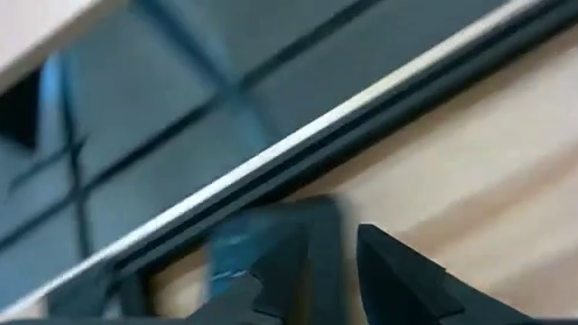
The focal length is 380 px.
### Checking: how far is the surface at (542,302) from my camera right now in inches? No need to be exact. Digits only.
7

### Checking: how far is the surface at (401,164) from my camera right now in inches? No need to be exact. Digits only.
9

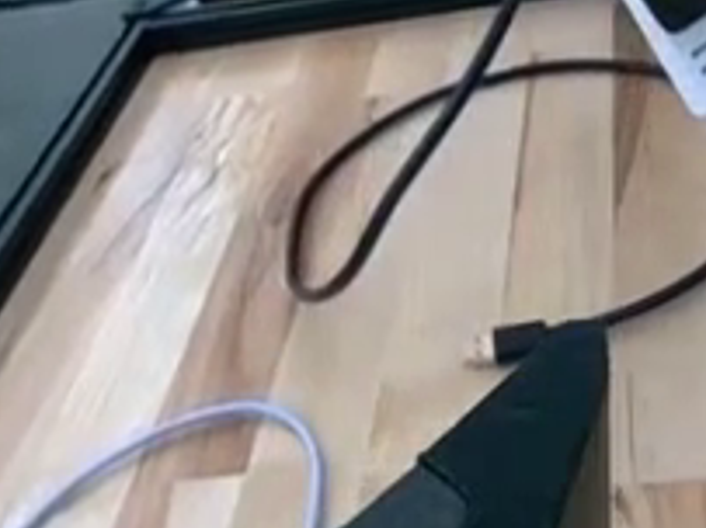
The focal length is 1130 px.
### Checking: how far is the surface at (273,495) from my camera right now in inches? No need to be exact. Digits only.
17

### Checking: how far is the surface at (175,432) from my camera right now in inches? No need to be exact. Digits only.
19

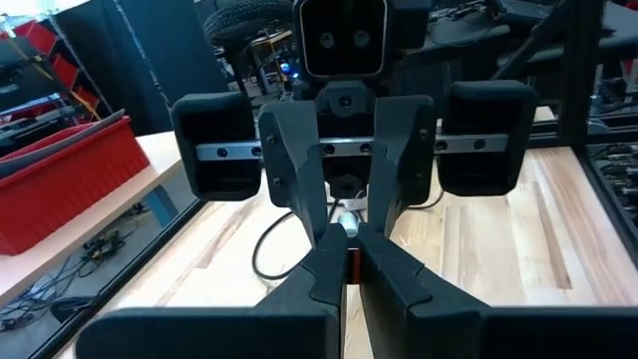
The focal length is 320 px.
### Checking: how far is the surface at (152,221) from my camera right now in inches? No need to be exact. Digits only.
105

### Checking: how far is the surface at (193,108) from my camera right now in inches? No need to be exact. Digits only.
7

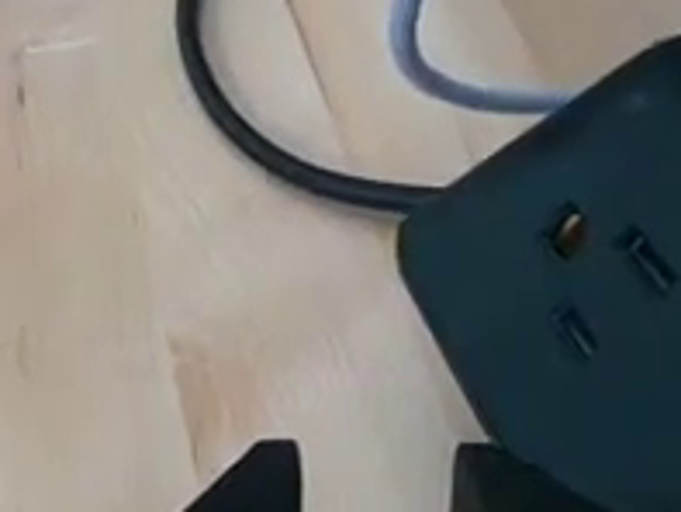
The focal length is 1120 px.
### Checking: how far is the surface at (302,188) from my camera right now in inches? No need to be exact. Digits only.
9

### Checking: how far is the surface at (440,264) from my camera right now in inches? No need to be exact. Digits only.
6

